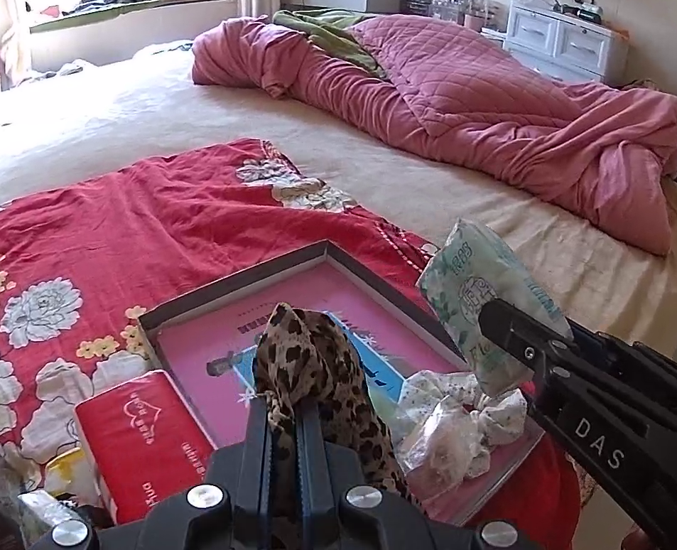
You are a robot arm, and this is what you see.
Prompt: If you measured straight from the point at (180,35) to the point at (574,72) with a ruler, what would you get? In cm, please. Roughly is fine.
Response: 245 centimetres

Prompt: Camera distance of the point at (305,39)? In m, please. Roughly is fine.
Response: 0.98 metres

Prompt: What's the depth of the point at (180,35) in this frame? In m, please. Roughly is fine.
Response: 2.56 metres

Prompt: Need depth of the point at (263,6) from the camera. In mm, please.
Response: 2613 millimetres

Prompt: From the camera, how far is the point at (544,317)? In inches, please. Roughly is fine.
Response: 7 inches

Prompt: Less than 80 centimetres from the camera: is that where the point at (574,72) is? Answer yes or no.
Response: No

